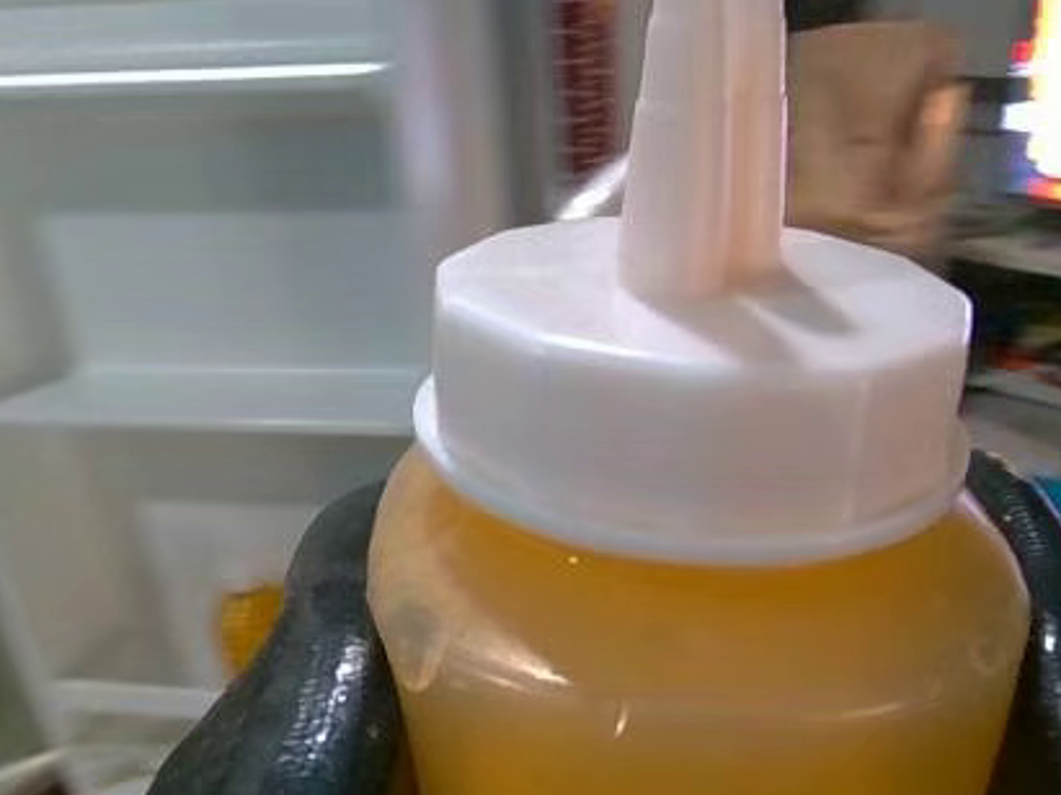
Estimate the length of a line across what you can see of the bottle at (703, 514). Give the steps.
Physical size ≈ 4.1 cm
Edge pixels: (380, 514), (982, 514)
Size in pixels = 982 − 380 = 602 px
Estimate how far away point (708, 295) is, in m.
0.063
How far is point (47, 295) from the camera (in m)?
0.688
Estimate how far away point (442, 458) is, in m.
0.066
